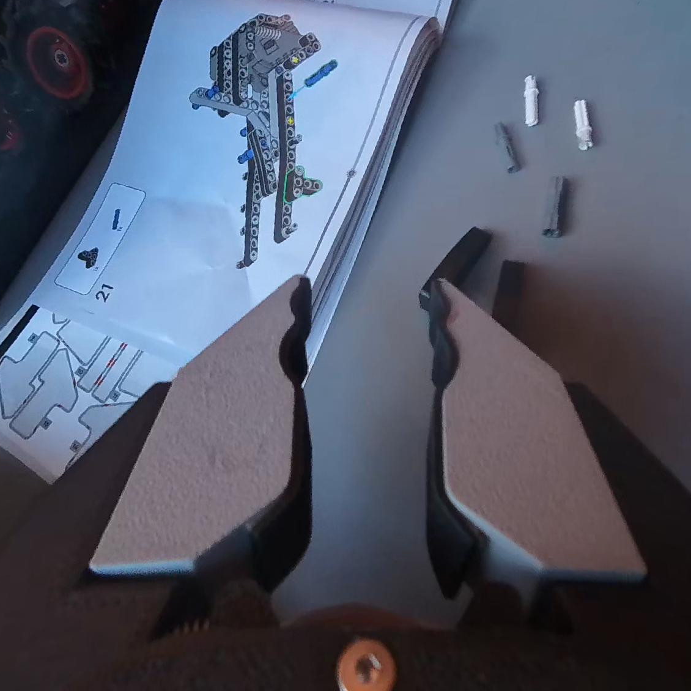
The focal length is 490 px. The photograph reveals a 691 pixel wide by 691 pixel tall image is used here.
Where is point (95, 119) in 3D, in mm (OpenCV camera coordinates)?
(-121, -111, 243)

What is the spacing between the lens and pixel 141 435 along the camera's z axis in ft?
0.279

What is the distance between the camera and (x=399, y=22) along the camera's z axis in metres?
0.202

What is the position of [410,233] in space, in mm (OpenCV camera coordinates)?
(27, -47, 200)

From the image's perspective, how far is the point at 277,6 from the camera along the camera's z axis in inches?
8.56

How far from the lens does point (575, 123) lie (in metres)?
0.200

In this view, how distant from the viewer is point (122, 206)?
0.231 m

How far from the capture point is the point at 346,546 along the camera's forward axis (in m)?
0.167

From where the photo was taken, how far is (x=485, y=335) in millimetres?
104

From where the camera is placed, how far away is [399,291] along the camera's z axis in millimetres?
192

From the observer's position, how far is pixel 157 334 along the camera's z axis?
206 mm

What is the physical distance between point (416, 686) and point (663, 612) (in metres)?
0.032

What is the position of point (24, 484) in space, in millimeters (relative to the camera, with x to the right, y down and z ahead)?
(-123, 53, 199)
